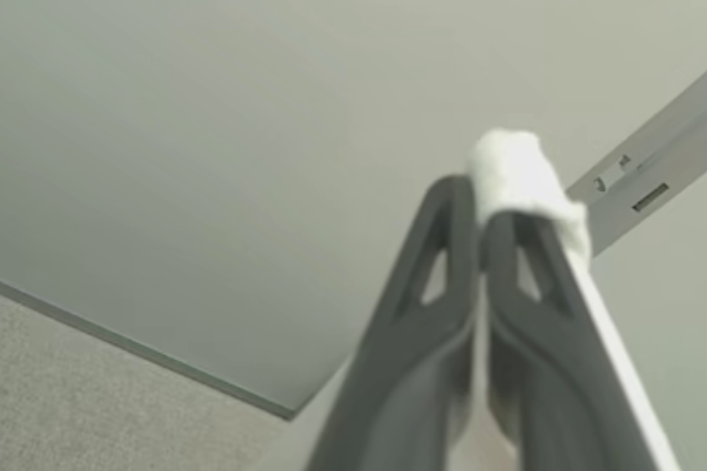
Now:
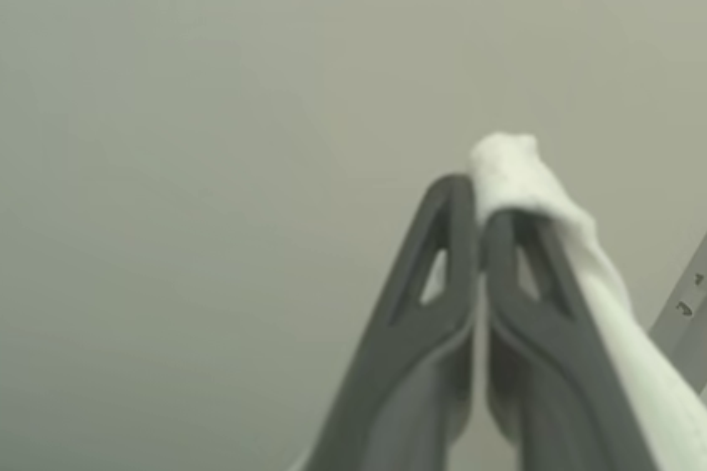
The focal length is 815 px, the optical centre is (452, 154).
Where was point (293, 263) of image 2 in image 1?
[214, 22]
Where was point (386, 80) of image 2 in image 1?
out of view
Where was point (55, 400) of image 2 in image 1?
out of view
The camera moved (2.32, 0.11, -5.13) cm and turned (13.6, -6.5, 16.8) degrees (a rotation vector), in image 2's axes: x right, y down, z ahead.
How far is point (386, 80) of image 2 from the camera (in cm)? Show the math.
Same point in image 1: out of view, so can't triangulate
Depth by eye ≈ 58.9 cm
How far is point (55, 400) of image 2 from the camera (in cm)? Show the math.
Same point in image 1: out of view, so can't triangulate
Depth by eye ≈ 65.1 cm
